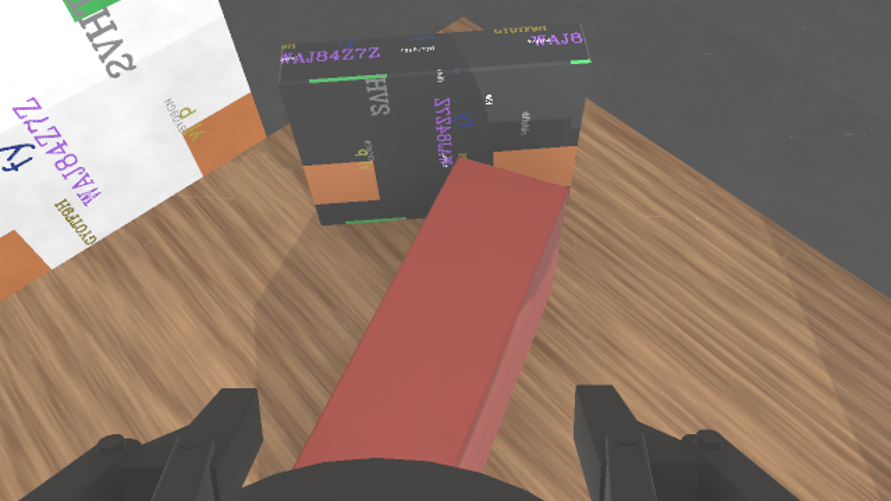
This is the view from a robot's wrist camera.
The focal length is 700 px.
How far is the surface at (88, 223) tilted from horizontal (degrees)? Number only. 90
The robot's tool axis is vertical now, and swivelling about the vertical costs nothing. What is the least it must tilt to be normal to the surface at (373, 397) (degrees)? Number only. 0
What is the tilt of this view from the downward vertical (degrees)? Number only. 34
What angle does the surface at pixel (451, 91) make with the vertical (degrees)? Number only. 0
